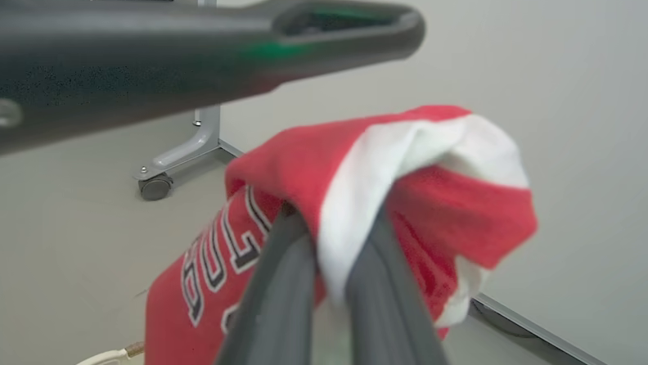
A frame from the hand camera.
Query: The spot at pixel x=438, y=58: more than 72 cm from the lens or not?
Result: No
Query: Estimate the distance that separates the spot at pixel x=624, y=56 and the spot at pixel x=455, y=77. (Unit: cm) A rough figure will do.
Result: Roughly 20 cm
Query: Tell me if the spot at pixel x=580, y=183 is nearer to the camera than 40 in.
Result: Yes
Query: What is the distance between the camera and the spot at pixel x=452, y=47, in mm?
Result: Roughly 537 mm
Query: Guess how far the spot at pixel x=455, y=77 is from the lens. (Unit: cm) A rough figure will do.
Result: Roughly 55 cm
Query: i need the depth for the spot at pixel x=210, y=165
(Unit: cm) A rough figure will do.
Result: Roughly 97 cm
